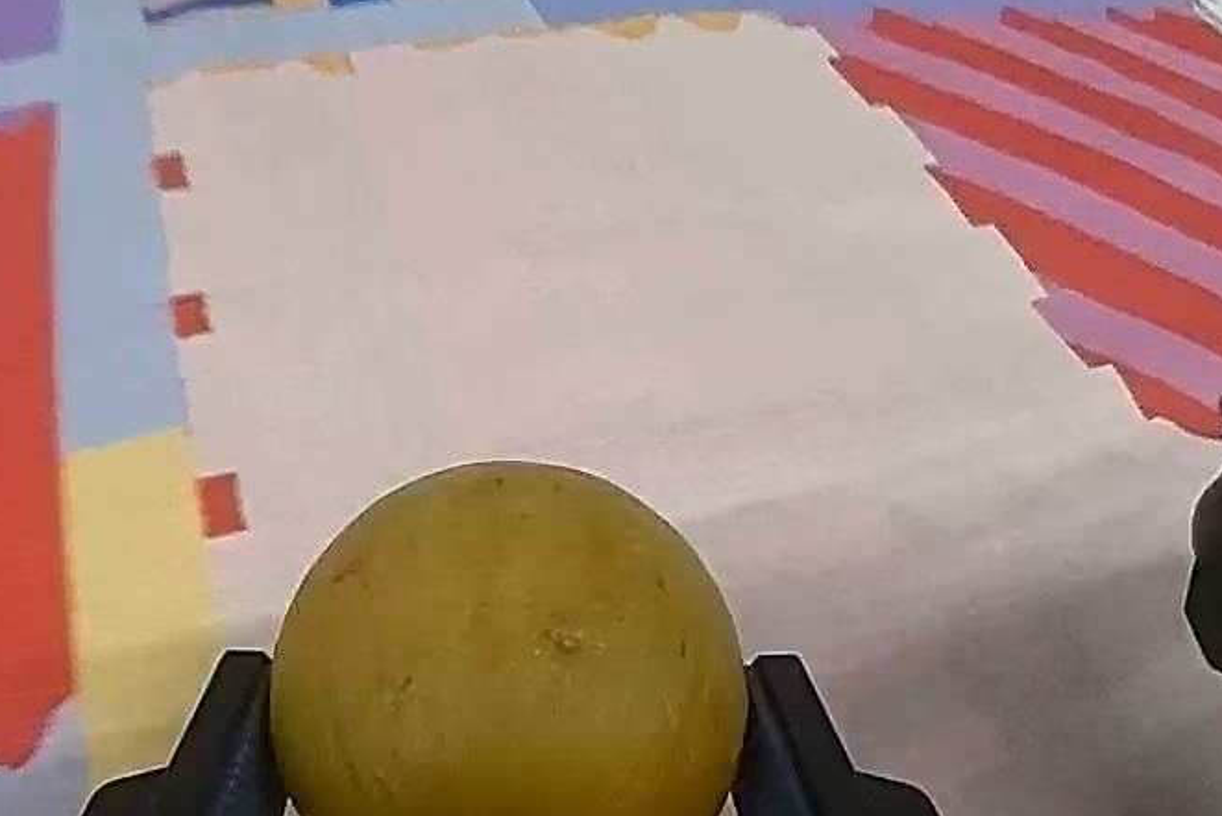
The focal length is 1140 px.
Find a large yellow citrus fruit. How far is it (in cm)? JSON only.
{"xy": [505, 667], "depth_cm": 9.6}
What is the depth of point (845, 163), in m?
0.270
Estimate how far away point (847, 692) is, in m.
0.173
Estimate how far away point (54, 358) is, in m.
0.211
